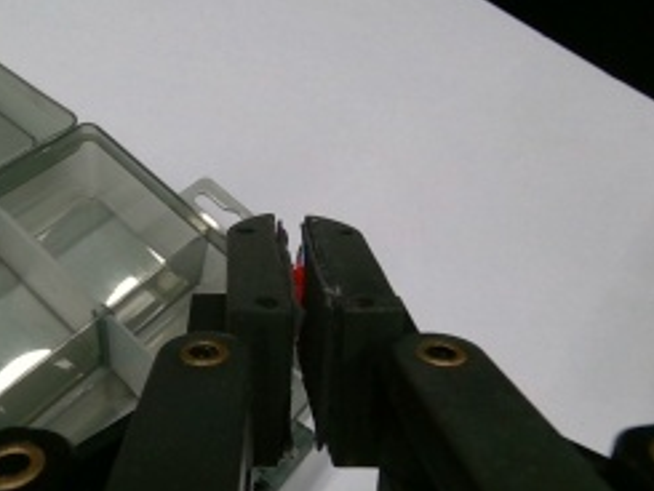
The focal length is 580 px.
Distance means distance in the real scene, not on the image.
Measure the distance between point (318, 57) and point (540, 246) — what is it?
157mm

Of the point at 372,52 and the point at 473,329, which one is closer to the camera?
the point at 473,329

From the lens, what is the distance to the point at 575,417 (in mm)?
248

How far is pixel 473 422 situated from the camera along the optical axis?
63mm

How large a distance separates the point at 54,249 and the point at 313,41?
0.197 m

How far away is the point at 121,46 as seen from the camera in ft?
0.964

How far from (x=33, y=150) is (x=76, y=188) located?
0.038m

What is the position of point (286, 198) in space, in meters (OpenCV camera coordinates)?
(-0.019, -0.021, 0.269)

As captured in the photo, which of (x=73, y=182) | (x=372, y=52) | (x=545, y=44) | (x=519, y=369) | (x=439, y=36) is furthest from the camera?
(x=545, y=44)

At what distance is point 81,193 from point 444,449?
0.699ft

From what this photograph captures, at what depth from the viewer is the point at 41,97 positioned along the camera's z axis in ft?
0.728

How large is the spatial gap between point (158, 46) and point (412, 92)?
0.467ft

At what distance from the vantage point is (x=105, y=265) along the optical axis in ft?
0.727

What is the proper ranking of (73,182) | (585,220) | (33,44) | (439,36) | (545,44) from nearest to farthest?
1. (73,182)
2. (33,44)
3. (585,220)
4. (439,36)
5. (545,44)

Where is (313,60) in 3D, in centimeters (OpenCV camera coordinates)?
(-0.8, -10.4, 33.1)

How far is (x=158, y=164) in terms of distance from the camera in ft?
0.849

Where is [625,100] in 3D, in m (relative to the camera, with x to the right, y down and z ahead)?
(0.186, -0.091, 0.392)

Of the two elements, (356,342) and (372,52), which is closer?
(356,342)

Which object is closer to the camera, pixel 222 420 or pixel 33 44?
pixel 222 420

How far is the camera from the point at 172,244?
0.718 feet

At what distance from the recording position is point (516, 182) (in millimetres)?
319

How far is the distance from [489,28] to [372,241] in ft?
0.683

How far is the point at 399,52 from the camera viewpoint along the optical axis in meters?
0.357
